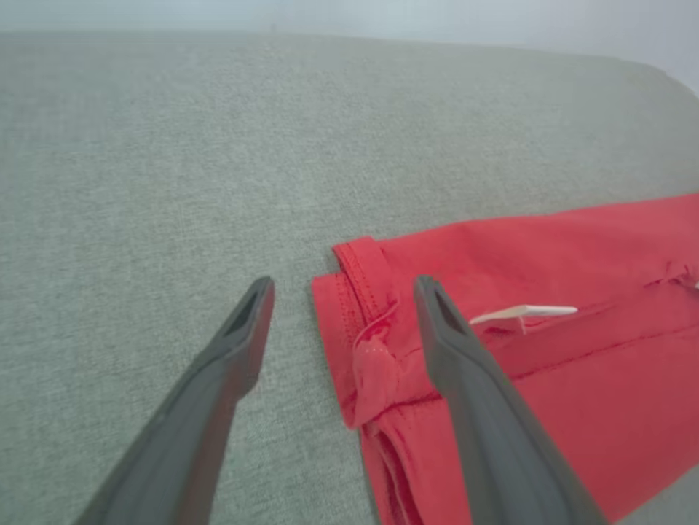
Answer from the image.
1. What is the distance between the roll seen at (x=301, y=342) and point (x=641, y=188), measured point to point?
No roll in this image
2. Where in the image can you see the garment?
(x=602, y=351)
3. Which one's further back, point (x=120, y=373) or point (x=360, y=81)?
Point (x=360, y=81)
4. Given point (x=453, y=153) and point (x=319, y=171), return the one closer to the camera.
Point (x=319, y=171)
